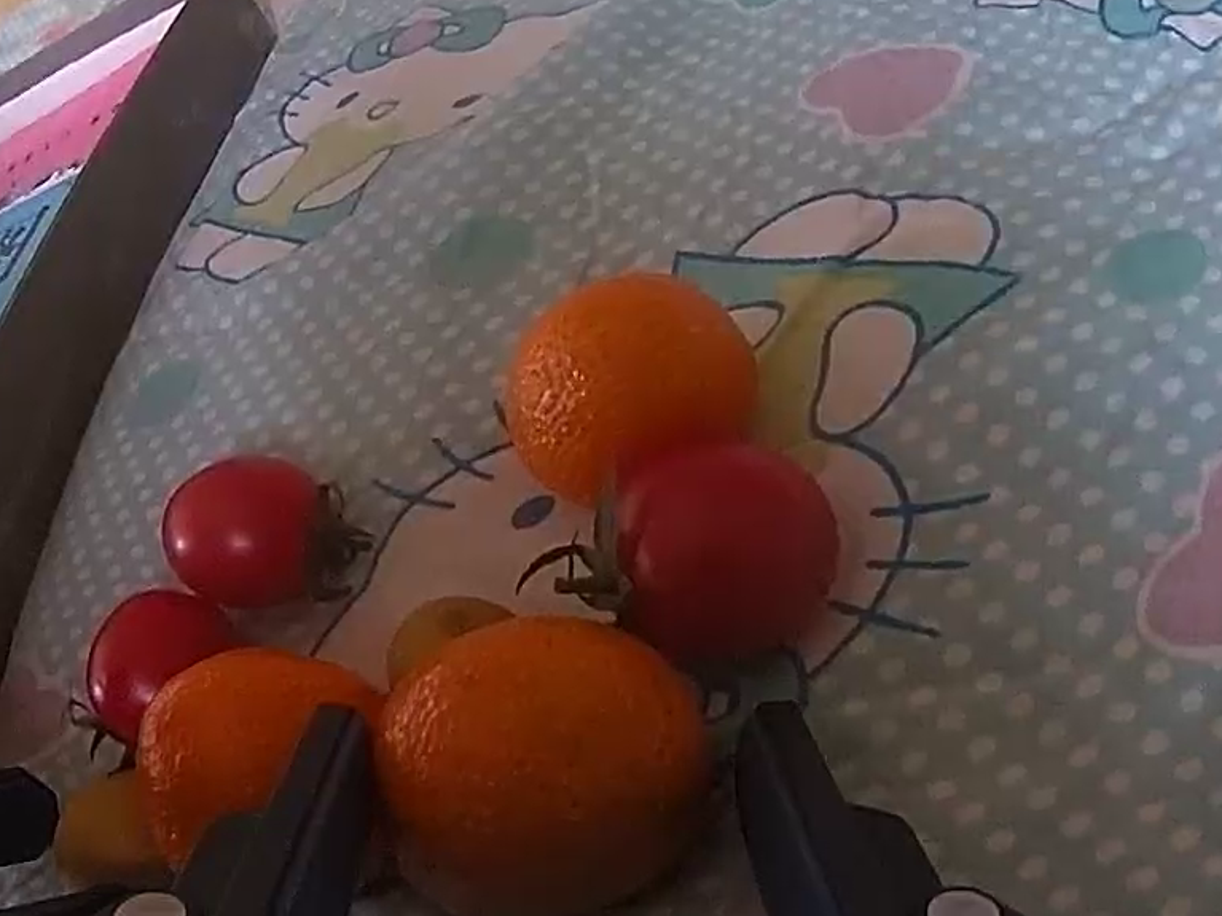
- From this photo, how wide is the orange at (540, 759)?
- approximately 3.7cm
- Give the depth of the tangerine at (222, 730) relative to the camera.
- approximately 12.7cm
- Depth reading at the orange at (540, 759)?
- approximately 10.3cm
